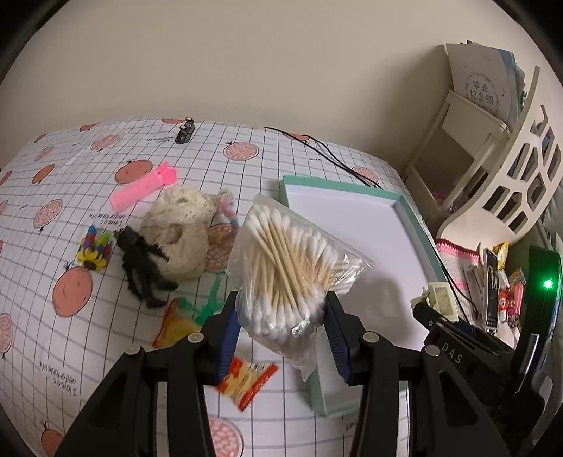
Could you figure out which of point [204, 256] and point [339, 198] is farther away?
=> Point [339, 198].
please estimate depth for point [95, 241]
=> 17.1 centimetres.
distance camera point [381, 325]
=> 22.3 centimetres.
What's the camera depth reading for point [416, 116]?
=> 42.7 centimetres.
Depth estimate for point [321, 76], please.
=> 37.9 centimetres.
What's the depth to point [226, 159]?
=> 34.7 centimetres.
Can you measure point [381, 325] to point [321, 76]?
=> 50.3 centimetres.
Point [339, 198] and point [416, 116]: distance?
=> 39.2 centimetres.
